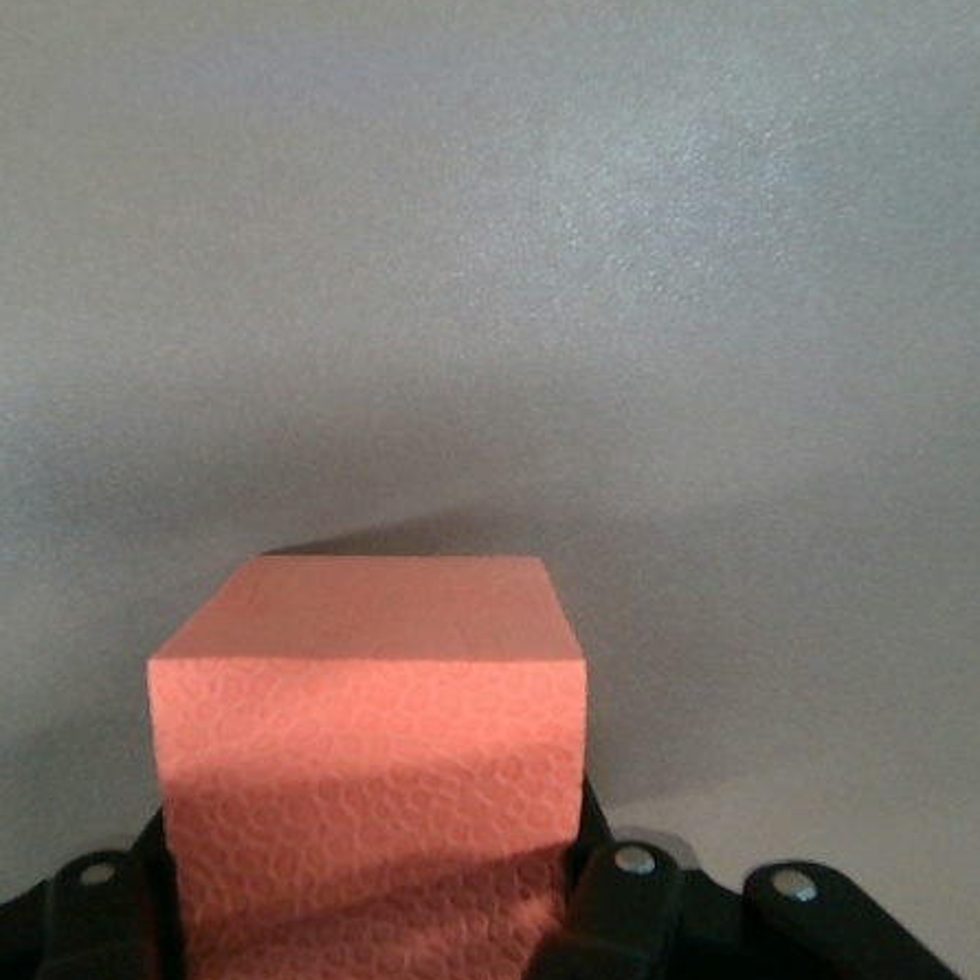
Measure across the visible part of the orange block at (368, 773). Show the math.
Physical size ~ 5.6 cm
Edges: (159, 773), (581, 773)
Size in pixels = 581 - 159 = 422 px
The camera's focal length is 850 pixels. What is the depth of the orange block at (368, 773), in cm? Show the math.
Depth = focal length * physical size / size in pixels = 850 * 5.6 / 422 = 11.3 cm
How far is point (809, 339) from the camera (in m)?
0.166
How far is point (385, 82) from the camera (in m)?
0.158
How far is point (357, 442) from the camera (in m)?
0.168
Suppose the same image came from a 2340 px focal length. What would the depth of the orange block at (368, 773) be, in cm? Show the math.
Depth = focal length * physical size / size in pixels = 2340 * 5.6 / 422 = 31.1 cm
